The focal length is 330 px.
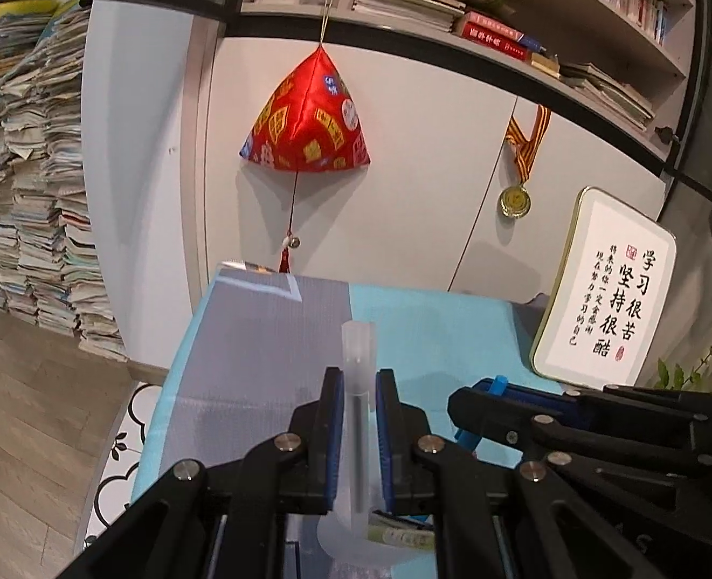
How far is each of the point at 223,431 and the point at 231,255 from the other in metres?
0.463

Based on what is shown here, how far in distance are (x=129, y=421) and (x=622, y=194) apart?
133.2 cm

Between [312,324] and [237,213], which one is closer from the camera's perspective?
[312,324]

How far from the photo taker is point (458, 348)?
0.367 metres

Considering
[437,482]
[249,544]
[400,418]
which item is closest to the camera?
[249,544]

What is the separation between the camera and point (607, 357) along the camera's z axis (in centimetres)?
33.0

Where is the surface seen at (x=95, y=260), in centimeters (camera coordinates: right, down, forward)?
(-66.4, -7.6, 64.8)

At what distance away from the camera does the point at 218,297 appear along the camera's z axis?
1.175 feet

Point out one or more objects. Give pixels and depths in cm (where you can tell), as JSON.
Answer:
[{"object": "frosted round holder", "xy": [357, 542]}, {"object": "clear frosted pen", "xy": [358, 364]}, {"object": "red hanging ornament", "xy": [308, 116], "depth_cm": 35.8}]

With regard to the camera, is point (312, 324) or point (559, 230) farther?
point (559, 230)

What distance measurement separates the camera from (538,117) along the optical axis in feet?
1.562

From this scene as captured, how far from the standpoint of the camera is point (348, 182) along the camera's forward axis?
1.822ft

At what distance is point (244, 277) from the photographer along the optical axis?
39.6 cm

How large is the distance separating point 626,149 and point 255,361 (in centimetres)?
83.7

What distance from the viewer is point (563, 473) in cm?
6.0

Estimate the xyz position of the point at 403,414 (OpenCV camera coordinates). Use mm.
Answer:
(14, 37, 92)

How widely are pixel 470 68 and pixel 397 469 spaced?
594 millimetres

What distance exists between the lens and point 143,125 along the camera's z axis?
40.8 cm
